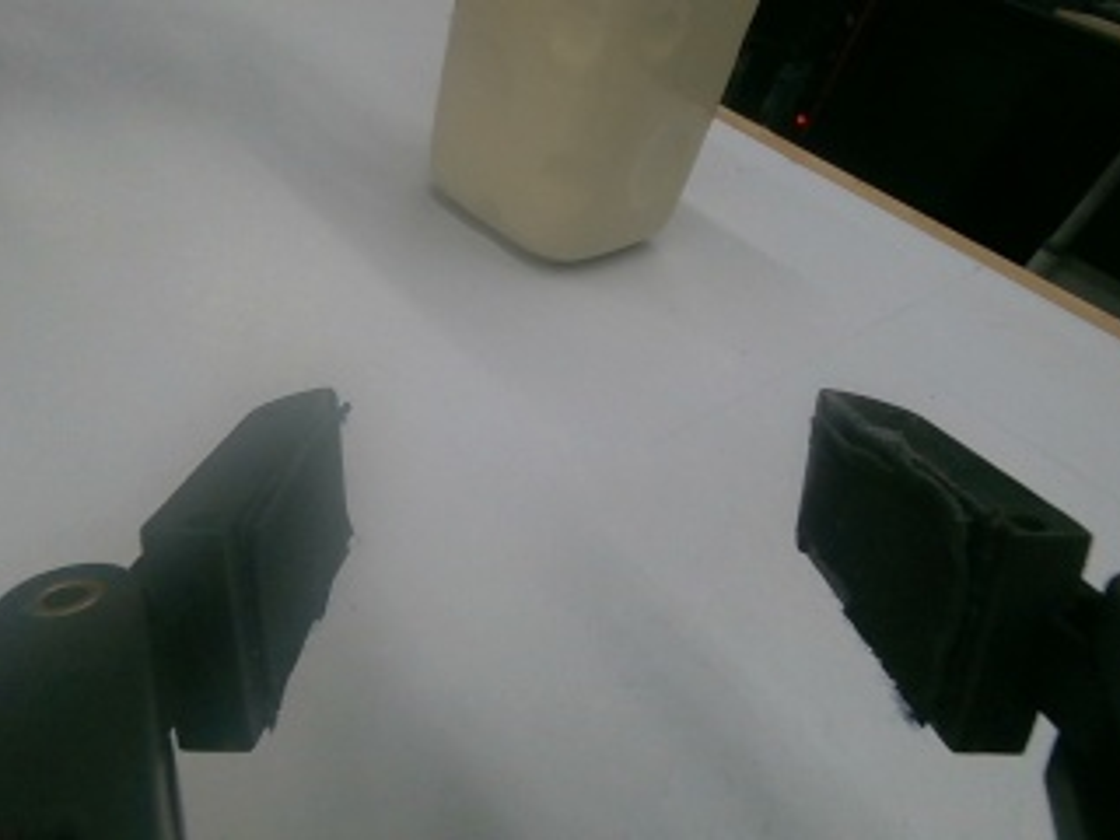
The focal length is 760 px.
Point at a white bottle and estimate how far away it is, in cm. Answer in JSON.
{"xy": [582, 78], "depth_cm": 22.8}
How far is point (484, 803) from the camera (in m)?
0.130
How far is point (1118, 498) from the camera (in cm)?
25.3
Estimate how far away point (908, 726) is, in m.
0.163
